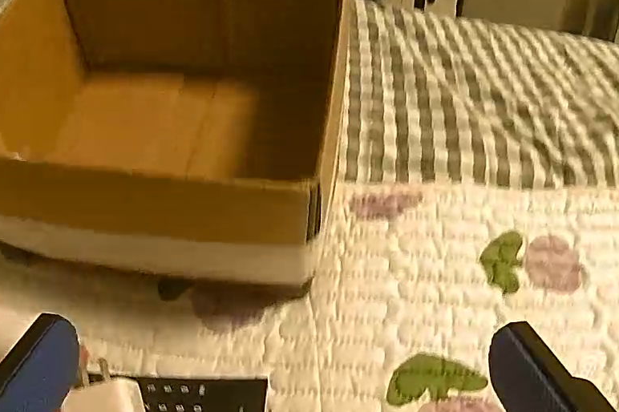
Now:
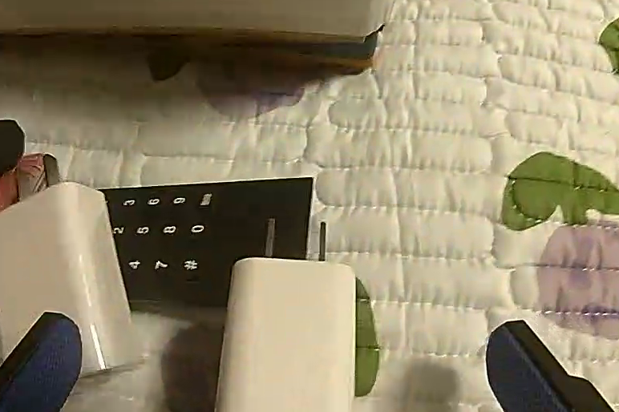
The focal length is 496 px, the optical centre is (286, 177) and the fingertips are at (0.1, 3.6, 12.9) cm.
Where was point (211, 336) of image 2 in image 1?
out of view
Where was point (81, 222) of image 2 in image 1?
[127, 404]
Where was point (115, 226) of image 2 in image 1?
[145, 404]
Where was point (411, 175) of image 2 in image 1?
[330, 372]
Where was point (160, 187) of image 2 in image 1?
[171, 378]
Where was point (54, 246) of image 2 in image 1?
out of view
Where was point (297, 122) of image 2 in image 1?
[259, 336]
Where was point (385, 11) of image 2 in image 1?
[315, 264]
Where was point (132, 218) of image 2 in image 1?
[154, 398]
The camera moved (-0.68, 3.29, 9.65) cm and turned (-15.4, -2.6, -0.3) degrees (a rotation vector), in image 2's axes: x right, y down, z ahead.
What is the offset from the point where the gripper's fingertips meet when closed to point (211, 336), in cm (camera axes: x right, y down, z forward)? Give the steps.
In image 1: out of view, so can't triangulate
Depth: about 13.4 cm
Right of the camera: about -2.1 cm
Down from the camera: about 4.5 cm
From the fingertips = (right, down, depth) - fingertips = (-2.1, 4.5, 13.4) - (0.1, 3.6, 12.9) = (-2.2, 0.9, 0.5) cm
Between the fingers? maybe
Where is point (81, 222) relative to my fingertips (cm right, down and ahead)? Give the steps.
In image 1: (127, 404)
Lens distortion: too large to triangulate
Depth: about 12.3 cm
Right of the camera: about -5.4 cm
Down from the camera: about 1.2 cm
From the fingertips = (right, down, depth) - fingertips = (-5.4, 1.2, 12.3) - (0.1, 3.6, 12.9) = (-5.5, -2.4, -0.6) cm
Between the fingers? no
